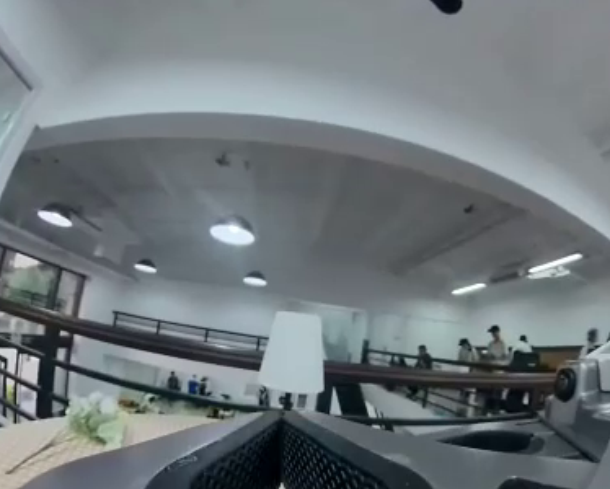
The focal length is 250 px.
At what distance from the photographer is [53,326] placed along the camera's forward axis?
0.78 metres

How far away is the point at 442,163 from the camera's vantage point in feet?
4.62

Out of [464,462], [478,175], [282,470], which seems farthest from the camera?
[478,175]

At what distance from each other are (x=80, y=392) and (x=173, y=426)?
5994 millimetres

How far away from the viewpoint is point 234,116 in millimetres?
1251

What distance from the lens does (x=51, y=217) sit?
250.7 centimetres

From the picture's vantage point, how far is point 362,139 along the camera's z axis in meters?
1.34

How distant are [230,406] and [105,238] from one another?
178.32 inches

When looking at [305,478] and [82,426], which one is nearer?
[305,478]

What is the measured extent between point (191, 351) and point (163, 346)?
124 mm

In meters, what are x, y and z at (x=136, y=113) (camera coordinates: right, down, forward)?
(-0.932, -0.802, 1.186)

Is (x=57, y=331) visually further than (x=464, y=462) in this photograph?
Yes

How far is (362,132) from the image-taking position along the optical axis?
130.1 centimetres

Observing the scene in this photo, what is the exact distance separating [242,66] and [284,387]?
174.0 centimetres

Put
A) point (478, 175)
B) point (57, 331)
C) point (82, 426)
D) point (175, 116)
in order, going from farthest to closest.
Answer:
point (478, 175)
point (175, 116)
point (57, 331)
point (82, 426)

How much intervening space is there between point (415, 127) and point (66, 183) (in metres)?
5.05

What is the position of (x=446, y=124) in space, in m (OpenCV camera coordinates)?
(0.873, -0.762, 1.423)

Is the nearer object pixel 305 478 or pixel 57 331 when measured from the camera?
pixel 305 478

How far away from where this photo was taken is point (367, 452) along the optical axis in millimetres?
58

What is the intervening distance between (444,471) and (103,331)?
1.23 metres

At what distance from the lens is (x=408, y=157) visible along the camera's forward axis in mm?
1415

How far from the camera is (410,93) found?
1.46 metres

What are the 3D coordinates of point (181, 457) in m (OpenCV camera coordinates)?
(-0.035, 0.061, 0.049)
